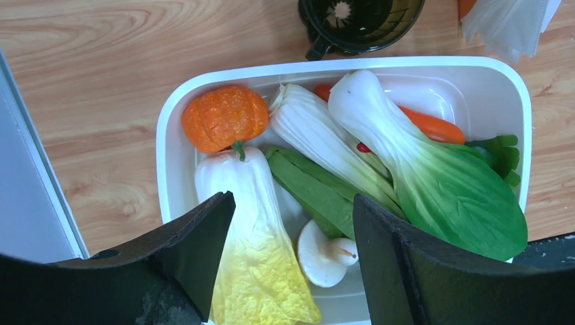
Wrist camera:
- Check whether the end effector's approach axis comes within 1cm of the handle. Return a boolean.
- false
- How far does the TCP still need to travel forward to reach the level of the handle (cm)? Roughly is fine. Tell me briefly.
- 18cm forward.
